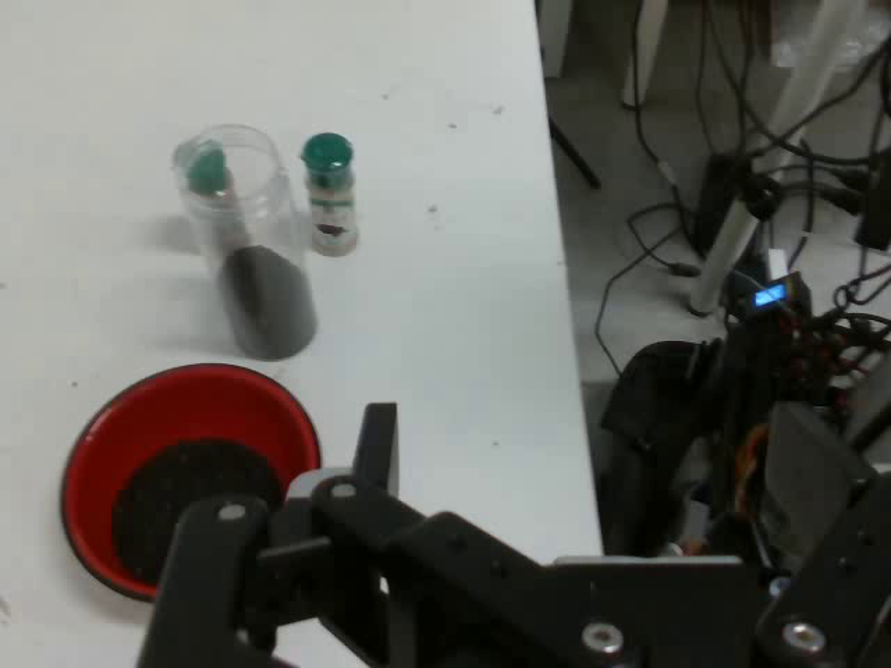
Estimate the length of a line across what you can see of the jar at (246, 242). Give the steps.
Physical size ≈ 6.1 cm
Endpoints: (206, 258), (297, 224)
Size in the image = √((297 - 206)² + (258 - 224)²) = 97 px
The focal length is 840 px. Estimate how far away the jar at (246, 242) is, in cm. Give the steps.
Distance from the camera = focal length · physical size / size in the image = 840 · 6.1 / 97 = 52.8 cm
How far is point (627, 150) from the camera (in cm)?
155.6
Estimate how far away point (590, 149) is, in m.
1.559
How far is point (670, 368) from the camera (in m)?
1.109
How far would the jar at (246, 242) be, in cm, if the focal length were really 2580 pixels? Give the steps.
Distance from the camera = focal length · physical size / size in the image = 2580 · 6.1 / 97 = 162.2 cm
